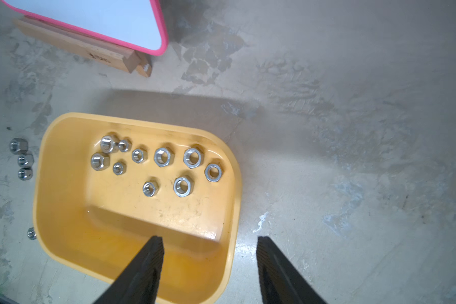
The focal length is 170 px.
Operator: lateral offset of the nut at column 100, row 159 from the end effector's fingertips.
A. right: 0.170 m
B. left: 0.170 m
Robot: B. left: 0.170 m
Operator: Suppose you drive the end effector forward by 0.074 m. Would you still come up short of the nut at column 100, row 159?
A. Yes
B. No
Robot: A. Yes
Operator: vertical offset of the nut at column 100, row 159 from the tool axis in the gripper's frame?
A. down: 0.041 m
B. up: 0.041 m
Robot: A. down: 0.041 m
